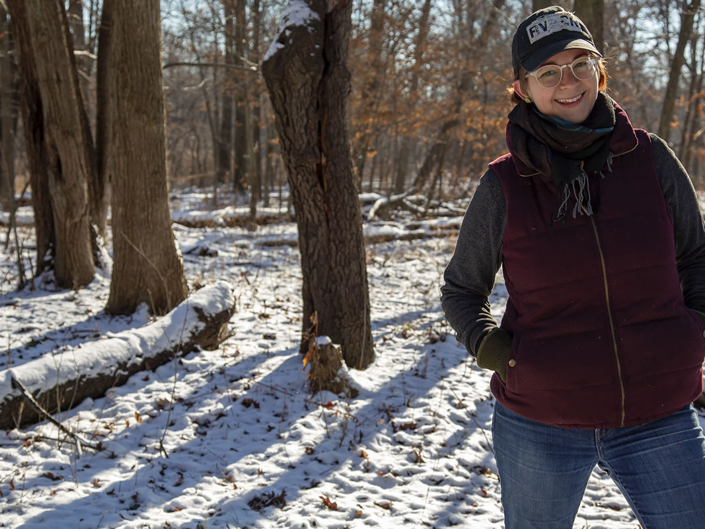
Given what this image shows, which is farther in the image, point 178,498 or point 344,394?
point 344,394

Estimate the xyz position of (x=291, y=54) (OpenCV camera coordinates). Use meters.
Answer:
(-0.46, -1.60, 4.56)

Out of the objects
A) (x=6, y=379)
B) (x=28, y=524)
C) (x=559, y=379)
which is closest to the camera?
(x=559, y=379)

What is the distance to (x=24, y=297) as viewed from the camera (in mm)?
7274

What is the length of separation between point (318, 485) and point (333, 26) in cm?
342

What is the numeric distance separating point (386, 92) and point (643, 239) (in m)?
12.3

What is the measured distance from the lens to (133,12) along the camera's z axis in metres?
5.91

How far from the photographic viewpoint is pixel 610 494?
339 centimetres

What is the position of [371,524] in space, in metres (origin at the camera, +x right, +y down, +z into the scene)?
(0.10, 1.37, 3.13)

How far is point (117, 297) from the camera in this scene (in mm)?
6489

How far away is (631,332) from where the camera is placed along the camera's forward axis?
5.19ft

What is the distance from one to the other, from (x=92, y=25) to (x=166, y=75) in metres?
10.8

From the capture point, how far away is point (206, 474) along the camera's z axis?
363 centimetres

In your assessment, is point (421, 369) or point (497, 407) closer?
point (497, 407)

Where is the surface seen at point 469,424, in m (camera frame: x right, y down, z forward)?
(0.86, 1.17, 4.29)

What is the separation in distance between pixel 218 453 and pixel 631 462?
2.89 meters

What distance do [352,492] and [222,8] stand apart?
12.9 m

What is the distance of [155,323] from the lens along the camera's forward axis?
5.41m

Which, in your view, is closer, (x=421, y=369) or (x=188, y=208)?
(x=421, y=369)

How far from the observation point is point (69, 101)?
707cm

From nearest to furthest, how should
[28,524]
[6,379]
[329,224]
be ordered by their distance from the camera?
[28,524], [6,379], [329,224]

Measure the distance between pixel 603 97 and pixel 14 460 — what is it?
378cm

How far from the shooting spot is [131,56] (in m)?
5.96
